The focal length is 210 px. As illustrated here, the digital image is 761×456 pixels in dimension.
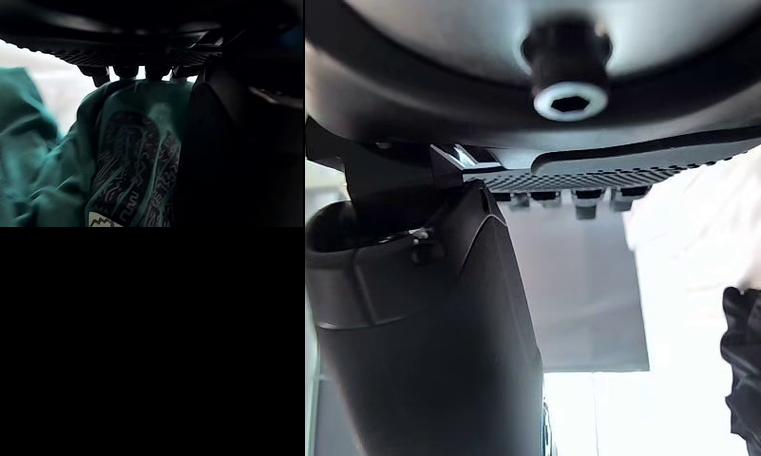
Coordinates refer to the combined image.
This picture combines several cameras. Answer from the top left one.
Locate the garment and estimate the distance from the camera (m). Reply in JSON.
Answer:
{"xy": [118, 178], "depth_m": 0.092}

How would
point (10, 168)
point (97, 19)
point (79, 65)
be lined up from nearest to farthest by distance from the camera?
1. point (97, 19)
2. point (79, 65)
3. point (10, 168)

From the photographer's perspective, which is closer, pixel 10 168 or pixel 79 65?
pixel 79 65

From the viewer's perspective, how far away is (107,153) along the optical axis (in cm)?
10.2

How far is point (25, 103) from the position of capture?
22.1 centimetres

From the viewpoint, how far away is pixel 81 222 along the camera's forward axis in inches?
3.93

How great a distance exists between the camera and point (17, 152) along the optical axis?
0.17 metres

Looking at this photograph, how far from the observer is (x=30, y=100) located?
0.23m

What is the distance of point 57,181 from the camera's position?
5.13 inches

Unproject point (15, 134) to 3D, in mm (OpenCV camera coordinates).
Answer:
(-118, 18, 178)

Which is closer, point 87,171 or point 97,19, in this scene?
point 97,19

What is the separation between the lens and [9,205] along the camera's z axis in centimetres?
10.2

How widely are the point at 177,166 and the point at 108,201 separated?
32 mm

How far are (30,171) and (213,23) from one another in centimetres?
16.0

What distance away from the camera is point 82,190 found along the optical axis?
0.350ft

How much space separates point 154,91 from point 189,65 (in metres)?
0.03

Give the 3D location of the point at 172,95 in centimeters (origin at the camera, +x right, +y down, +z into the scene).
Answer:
(1.0, -0.8, 10.2)

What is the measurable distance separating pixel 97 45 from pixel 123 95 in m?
0.05
